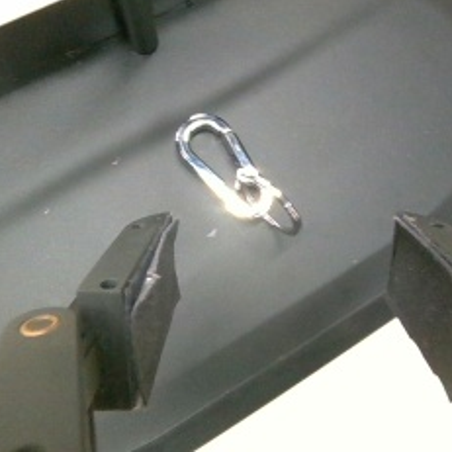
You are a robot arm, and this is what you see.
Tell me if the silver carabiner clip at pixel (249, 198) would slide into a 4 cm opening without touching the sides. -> Yep
